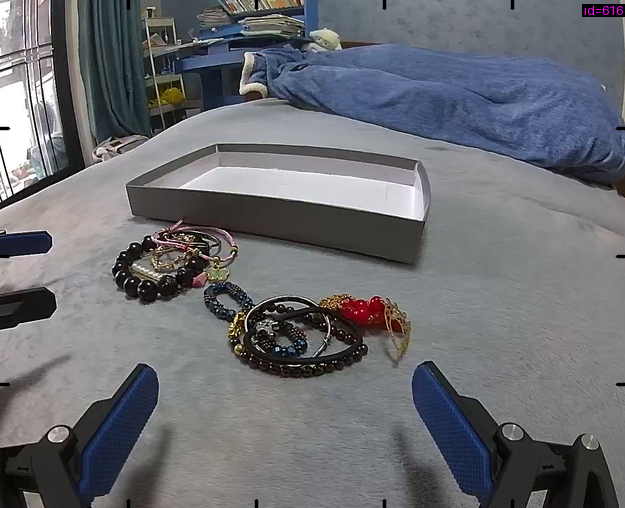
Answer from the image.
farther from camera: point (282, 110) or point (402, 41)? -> Point (402, 41) is the more distant one.
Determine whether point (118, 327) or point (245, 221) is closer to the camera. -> That's point (118, 327).
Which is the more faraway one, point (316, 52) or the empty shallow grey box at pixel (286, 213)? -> Point (316, 52), it's more distant.
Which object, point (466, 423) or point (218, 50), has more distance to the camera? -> It's point (218, 50).
